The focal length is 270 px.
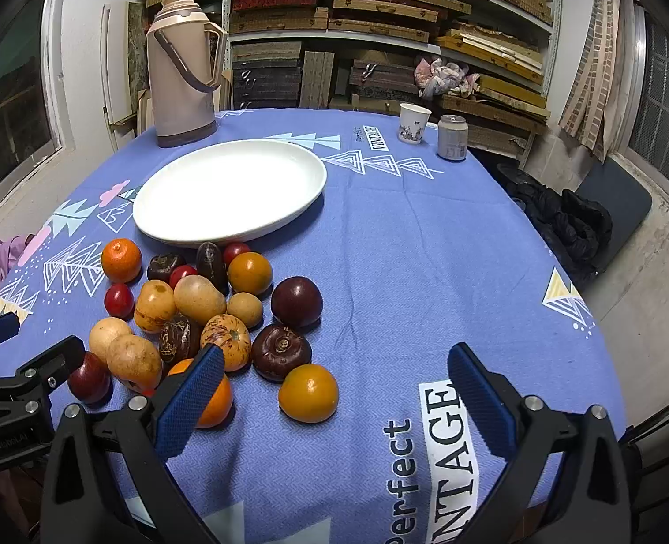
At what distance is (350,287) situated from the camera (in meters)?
0.25

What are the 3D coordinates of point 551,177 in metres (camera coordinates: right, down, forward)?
(1.331, -0.578, 1.195)

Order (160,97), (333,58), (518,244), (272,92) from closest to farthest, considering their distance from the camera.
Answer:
(518,244), (160,97), (333,58), (272,92)

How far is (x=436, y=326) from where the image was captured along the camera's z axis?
22.0cm

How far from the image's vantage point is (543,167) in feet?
4.07

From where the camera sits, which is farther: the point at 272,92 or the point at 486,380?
the point at 272,92

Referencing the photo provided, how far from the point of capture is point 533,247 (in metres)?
0.31

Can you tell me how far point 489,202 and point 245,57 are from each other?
1.46m

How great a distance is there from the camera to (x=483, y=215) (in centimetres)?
35.4

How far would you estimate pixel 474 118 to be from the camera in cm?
117.5

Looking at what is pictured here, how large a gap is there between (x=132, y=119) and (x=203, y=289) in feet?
5.93

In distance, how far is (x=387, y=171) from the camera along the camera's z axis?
42.1cm

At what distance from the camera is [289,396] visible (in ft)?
0.48

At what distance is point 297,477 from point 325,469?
19 mm

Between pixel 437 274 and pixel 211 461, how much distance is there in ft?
0.84

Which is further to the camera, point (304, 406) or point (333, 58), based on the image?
point (333, 58)

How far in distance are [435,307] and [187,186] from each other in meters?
0.36

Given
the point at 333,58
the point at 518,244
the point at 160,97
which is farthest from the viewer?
the point at 333,58

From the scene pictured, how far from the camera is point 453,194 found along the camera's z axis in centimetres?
38.9

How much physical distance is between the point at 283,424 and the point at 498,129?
67.19 inches

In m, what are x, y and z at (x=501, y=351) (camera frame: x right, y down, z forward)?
(0.149, 0.071, 0.202)

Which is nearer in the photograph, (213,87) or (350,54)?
(213,87)

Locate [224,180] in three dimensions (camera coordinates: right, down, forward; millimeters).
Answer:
(-160, -133, 356)
